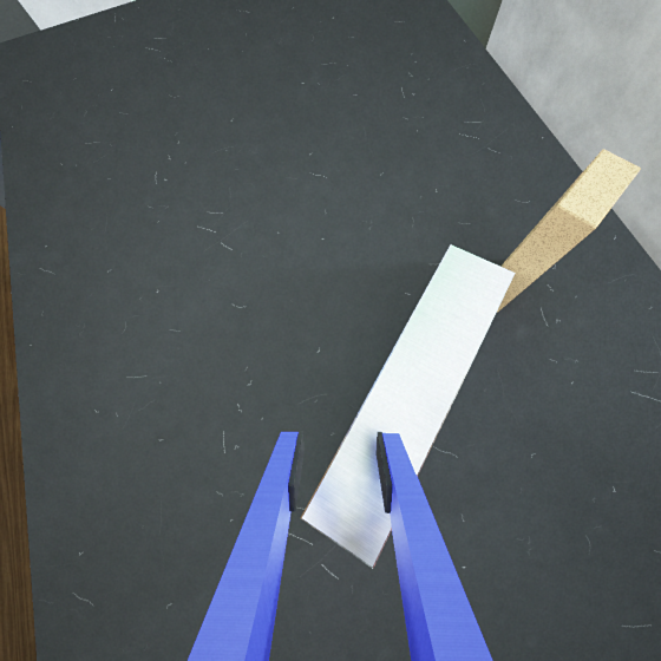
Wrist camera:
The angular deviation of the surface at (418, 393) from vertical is 90 deg.
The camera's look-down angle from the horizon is 72 deg.
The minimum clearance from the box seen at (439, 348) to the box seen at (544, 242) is 2.9 cm.
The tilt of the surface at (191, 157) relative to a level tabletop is 0 deg.
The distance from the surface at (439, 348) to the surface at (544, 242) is 9.2 cm.
